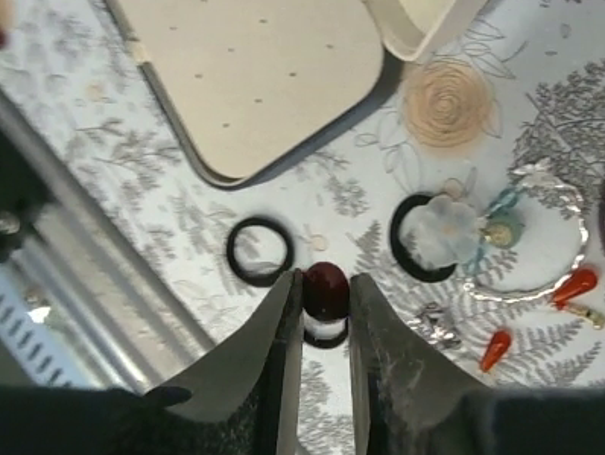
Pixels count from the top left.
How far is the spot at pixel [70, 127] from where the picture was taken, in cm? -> 35.6 cm, roughly.
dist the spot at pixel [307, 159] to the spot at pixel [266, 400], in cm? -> ~22.0 cm
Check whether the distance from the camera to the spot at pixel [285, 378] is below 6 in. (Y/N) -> Y.
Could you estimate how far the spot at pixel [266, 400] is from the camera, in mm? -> About 76 mm.
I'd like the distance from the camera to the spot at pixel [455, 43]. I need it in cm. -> Maybe 24.8 cm.
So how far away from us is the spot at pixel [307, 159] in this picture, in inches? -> 11.4 in, roughly.
